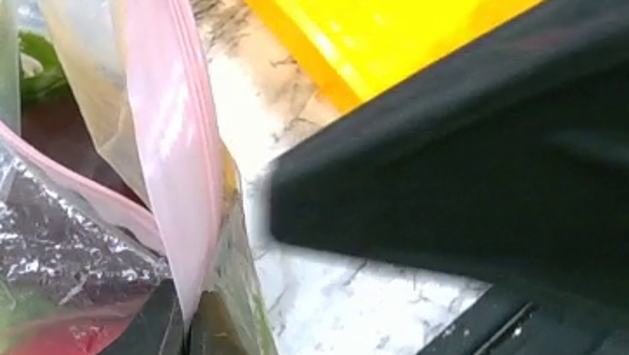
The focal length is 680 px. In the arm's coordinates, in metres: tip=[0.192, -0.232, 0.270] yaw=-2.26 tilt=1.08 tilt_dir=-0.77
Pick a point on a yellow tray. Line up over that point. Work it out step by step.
Yellow tray: at (364, 13)
Spot straight below the gripper: (145, 342)
Offset right in the image ≈ 0.140 m
Offset up in the image ≈ 0.212 m
Image right, in the arm's axes = (cos(yaw), sin(yaw)) = (cos(-2.26), sin(-2.26)) = (-0.636, -0.772)
Image up, in the arm's axes = (-sin(yaw), cos(yaw)) = (0.772, -0.636)
Move = offset right × image right + offset up × image up = 0.140 × (-0.636, -0.772) + 0.212 × (0.772, -0.636) = (0.075, -0.243) m
New position = tip + move = (0.192, -0.232) + (0.075, -0.243) = (0.267, -0.475) m
Distance to move = √(0.075² + (-0.243)²) = 0.254 m
Lined up before the move (within 0.02 m)? 0.254 ≥ 0.02, so no
